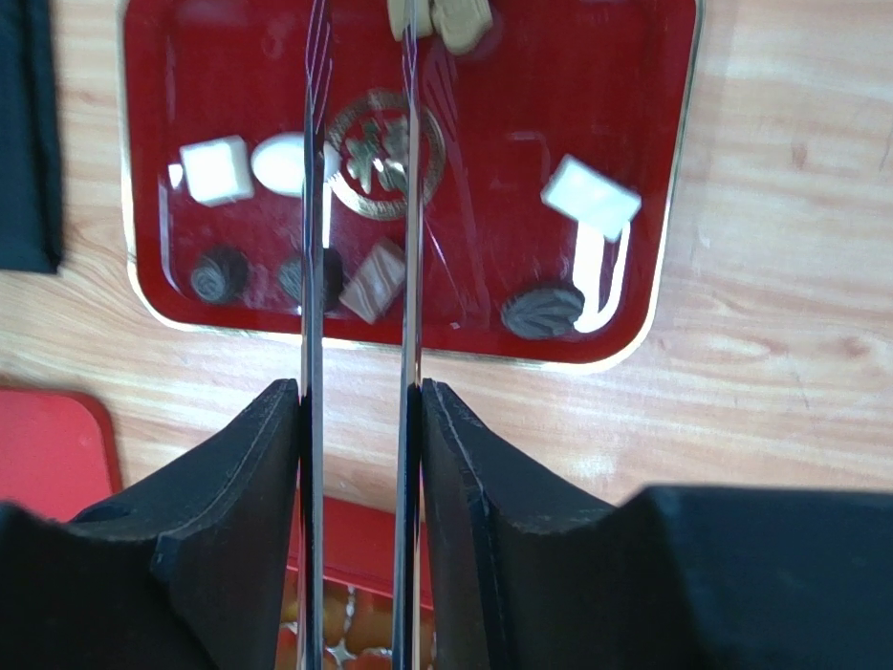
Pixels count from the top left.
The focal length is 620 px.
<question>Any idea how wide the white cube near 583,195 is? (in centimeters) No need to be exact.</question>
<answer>I'd say 2 centimeters.</answer>
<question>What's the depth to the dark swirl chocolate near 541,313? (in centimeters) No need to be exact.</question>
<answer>About 27 centimeters.</answer>
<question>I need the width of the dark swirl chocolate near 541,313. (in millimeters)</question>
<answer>Just about 24 millimeters.</answer>
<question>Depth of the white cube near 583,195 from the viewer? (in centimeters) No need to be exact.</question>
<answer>26 centimeters or so.</answer>
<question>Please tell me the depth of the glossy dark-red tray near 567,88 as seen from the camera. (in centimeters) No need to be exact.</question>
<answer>Depth: 25 centimeters.</answer>
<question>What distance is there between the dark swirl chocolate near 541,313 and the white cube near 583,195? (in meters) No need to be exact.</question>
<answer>Looks like 0.05 meters.</answer>
